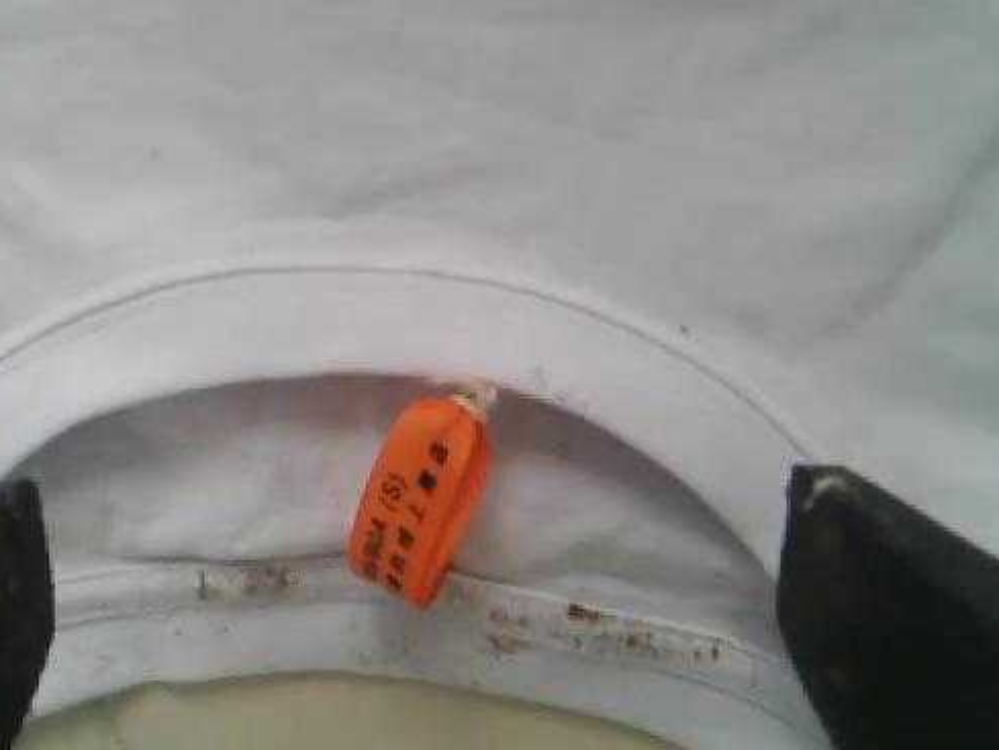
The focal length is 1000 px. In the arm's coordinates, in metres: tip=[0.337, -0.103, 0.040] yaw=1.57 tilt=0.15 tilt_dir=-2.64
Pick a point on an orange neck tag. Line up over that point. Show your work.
Orange neck tag: pixel (419, 497)
Going straight down, the gripper lands at: (427, 439)
Gap right in the image ≈ -0.001 m
Gap up in the image ≈ -0.009 m
Image right, in the arm's axes = (cos(yaw), sin(yaw)) = (cos(1.57), sin(1.57)) = (0.001, 1.000)
Image up, in the arm's axes = (-sin(yaw), cos(yaw)) = (-1.000, 0.001)
Move = gap right × image right + gap up × image up = -0.001 × (0.001, 1.000) + (-0.009) × (-1.000, 0.001) = (0.009, -0.001) m
New position = tip + move = (0.337, -0.103) + (0.009, -0.001) = (0.346, -0.104) m
Distance to move = √(0.009² + (-0.001)²) = 0.009 m
Lined up to begin with (within 0.02 m)? 0.009 < 0.02, so yes
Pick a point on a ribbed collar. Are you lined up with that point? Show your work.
Ribbed collar: pixel (366, 315)
Going straight down, the gripper lands at: (427, 439)
Gap right in the image ≈ -0.011 m
Gap up in the image ≈ 0.015 m
Image right, in the arm's axes = (cos(yaw), sin(yaw)) = (cos(1.57), sin(1.57)) = (0.001, 1.000)
Image up, in the arm's axes = (-sin(yaw), cos(yaw)) = (-1.000, 0.001)
Move = gap right × image right + gap up × image up = -0.011 × (0.001, 1.000) + 0.015 × (-1.000, 0.001) = (-0.015, -0.011) m
New position = tip + move = (0.337, -0.103) + (-0.015, -0.011) = (0.322, -0.114) m
Distance to move = √((-0.015)² + (-0.011)²) = 0.019 m
Lined up (within 0.02 m)? 0.019 < 0.02, so yes
